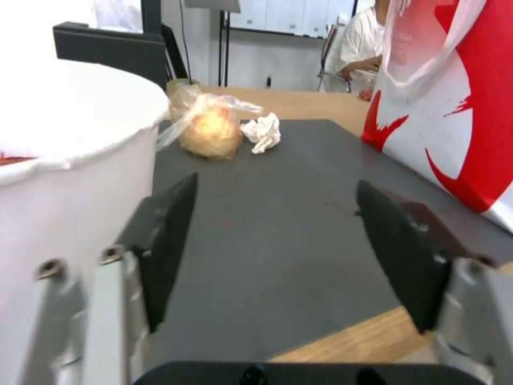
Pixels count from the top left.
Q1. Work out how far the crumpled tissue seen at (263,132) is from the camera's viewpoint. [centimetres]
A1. The camera is 40.7 centimetres from the crumpled tissue seen at (263,132).

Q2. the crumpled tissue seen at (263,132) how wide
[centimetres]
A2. It's about 5.4 centimetres across.

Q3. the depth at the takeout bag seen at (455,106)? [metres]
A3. Maybe 0.332 metres.

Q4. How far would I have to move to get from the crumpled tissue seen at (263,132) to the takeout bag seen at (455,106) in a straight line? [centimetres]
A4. Estimated: 25.7 centimetres.

